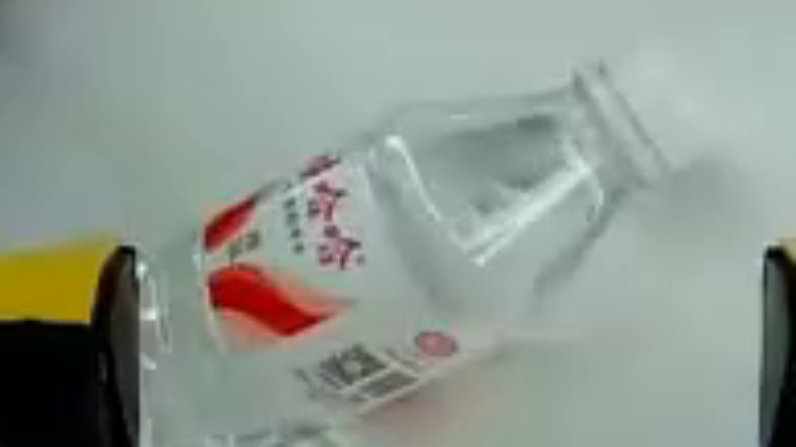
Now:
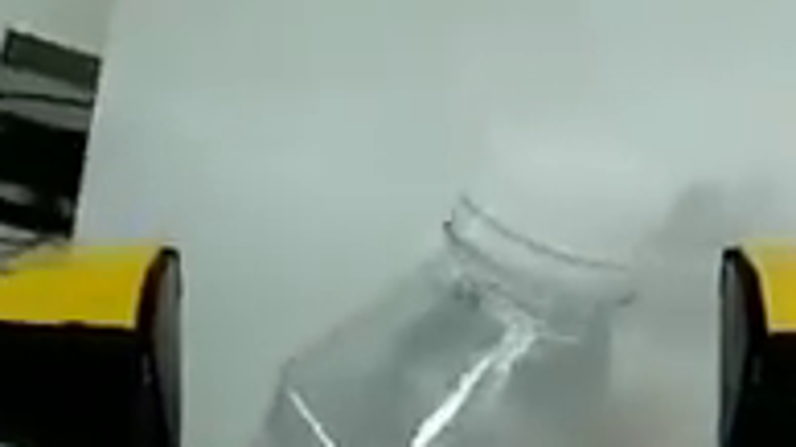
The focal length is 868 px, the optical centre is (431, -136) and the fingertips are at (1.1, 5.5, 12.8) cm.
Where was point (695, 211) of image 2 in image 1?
[709, 167]
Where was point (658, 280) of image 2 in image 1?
[661, 196]
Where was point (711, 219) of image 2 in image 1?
[717, 178]
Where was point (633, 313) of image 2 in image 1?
[634, 207]
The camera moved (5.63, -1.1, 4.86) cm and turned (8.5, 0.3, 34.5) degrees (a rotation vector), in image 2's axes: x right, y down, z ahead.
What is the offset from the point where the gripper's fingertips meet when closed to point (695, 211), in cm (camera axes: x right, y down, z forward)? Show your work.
In image 1: (709, 167)
Lens distortion: too large to triangulate
Depth by eye ~ 13.6 cm
Right of the camera ~ 4.5 cm
Down from the camera ~ 6.0 cm
Offset = (right, down, depth) - fingertips = (4.5, 6.0, 13.6) - (1.1, 5.5, 12.8) = (3.4, 0.5, 0.8) cm
Between the fingers? maybe
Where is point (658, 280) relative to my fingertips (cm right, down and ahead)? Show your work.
In image 1: (661, 196)
Lens distortion: too large to triangulate
Depth by eye ~ 13.6 cm
Right of the camera ~ 4.0 cm
Down from the camera ~ 7.3 cm
Offset = (right, down, depth) - fingertips = (4.0, 7.3, 13.6) - (1.1, 5.5, 12.8) = (2.9, 1.8, 0.8) cm
Between the fingers? maybe
